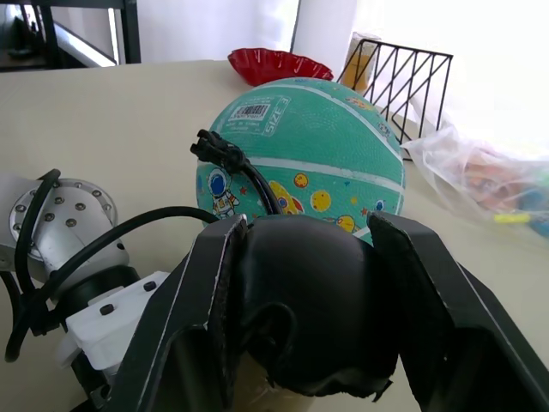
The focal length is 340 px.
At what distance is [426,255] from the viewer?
0.216 feet

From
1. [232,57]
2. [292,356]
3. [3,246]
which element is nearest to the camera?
[292,356]

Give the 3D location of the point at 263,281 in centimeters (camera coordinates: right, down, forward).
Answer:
(-0.3, 1.6, 6.9)

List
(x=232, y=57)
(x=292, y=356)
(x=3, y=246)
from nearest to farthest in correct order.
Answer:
1. (x=292, y=356)
2. (x=3, y=246)
3. (x=232, y=57)

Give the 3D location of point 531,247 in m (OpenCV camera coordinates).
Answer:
(0.311, 0.054, 0.409)

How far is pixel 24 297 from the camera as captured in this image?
0.189 metres

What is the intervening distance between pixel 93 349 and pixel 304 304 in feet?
0.356

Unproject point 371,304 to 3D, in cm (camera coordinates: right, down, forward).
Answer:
(2.0, 2.1, 7.0)

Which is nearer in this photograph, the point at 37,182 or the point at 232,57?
the point at 37,182

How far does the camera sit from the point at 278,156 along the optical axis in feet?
0.695

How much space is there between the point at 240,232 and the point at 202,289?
23 millimetres

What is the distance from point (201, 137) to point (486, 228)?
0.394 meters

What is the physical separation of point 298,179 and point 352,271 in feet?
0.459

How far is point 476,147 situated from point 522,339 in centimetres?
60.9

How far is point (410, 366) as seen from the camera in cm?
6.8

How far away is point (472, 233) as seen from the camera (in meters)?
0.416

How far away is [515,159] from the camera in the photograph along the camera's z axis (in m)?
0.549

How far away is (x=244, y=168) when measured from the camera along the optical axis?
0.616ft

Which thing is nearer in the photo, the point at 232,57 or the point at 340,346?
the point at 340,346

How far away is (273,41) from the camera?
1.090 m

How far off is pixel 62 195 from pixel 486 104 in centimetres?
78.6

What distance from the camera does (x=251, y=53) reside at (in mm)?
844
